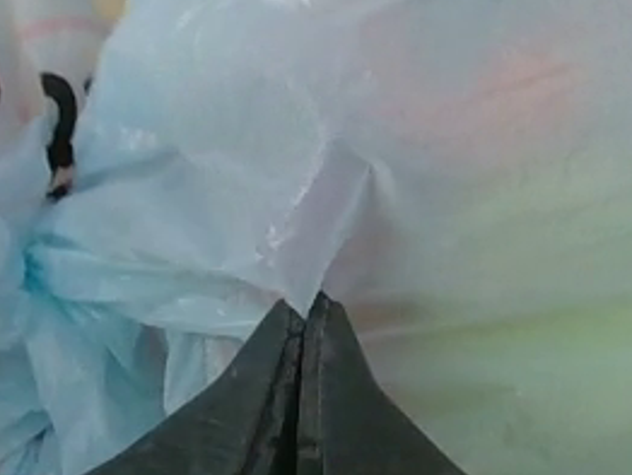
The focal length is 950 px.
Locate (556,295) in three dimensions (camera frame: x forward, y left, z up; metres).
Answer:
(0.160, -0.041, -0.010)

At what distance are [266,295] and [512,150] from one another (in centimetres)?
4.7

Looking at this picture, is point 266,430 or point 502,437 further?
point 502,437

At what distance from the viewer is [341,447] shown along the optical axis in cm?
8.9

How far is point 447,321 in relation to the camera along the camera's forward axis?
0.537ft

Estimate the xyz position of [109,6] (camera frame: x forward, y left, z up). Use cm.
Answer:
(20.3, 4.4, 5.0)

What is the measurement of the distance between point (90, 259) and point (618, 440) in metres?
0.098

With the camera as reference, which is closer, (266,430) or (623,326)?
(266,430)

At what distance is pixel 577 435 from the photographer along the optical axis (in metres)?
0.164

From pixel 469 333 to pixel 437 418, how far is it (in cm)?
1.6

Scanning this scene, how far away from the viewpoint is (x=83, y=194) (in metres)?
0.175

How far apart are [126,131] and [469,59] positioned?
0.207 feet

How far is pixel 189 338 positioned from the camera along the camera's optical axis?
163 millimetres

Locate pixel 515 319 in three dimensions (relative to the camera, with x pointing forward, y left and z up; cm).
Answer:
(16.3, -3.4, -1.4)

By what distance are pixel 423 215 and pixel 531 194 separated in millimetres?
18

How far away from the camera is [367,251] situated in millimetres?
160

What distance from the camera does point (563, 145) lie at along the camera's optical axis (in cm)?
15.4

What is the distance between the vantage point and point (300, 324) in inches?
5.32

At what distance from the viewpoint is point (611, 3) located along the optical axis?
154 millimetres
